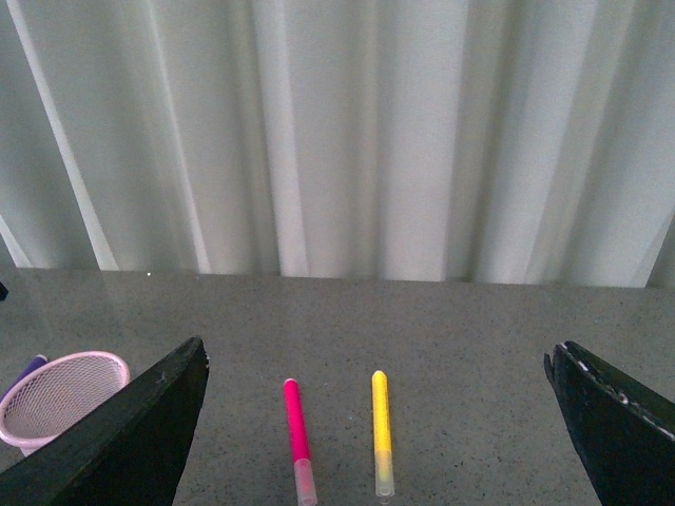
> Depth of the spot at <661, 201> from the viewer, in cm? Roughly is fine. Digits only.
55
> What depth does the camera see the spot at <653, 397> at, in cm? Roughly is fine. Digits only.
8
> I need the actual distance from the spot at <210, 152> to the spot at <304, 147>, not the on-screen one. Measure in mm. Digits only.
131
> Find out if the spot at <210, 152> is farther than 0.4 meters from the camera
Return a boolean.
true
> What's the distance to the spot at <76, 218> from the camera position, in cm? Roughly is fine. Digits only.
66
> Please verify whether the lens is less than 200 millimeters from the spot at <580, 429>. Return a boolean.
true
